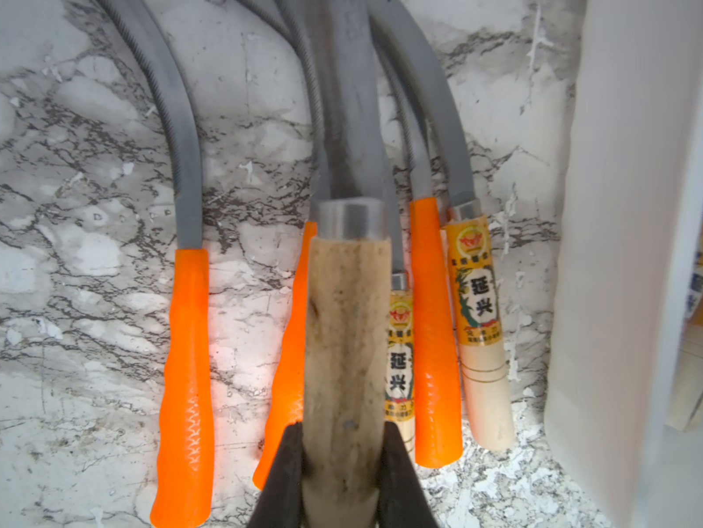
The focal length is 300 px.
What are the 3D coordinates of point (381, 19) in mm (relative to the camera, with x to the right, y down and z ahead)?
(13, -105, 139)

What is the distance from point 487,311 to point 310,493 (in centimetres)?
12.5

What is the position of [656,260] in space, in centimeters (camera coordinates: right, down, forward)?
(11.1, -0.1, 11.8)

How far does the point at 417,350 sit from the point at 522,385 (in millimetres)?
88

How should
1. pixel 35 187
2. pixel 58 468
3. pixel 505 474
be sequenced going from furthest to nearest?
pixel 505 474 → pixel 58 468 → pixel 35 187

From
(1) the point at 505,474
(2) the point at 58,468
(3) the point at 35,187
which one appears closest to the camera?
(3) the point at 35,187

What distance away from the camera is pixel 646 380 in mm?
121

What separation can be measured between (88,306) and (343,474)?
0.157 meters

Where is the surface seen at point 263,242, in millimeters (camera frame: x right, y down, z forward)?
(-47, -11, 155)

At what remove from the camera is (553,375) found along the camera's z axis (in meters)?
0.190

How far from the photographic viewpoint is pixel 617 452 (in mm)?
136

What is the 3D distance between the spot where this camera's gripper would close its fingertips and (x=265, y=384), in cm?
8.8

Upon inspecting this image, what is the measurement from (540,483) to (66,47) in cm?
36.6

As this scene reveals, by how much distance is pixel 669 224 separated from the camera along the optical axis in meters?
0.112

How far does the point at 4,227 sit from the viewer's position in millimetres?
131

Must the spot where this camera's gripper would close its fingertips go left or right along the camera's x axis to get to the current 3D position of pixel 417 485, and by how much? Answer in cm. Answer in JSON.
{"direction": "right", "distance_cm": 2.1}

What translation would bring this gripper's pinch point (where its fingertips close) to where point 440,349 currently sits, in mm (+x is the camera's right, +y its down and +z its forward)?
(56, -8, 74)

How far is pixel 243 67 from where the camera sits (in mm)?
140

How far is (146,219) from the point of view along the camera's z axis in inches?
5.61

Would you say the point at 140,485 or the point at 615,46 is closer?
the point at 615,46

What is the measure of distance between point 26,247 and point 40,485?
5.11 inches

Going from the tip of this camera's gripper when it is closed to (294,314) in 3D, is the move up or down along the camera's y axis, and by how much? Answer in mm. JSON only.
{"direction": "up", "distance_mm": 27}

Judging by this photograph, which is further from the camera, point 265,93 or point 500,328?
point 500,328

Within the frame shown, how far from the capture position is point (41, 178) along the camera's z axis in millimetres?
131

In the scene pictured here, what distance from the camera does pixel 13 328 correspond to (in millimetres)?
138

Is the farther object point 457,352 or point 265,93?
point 457,352

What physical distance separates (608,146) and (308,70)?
0.462ft
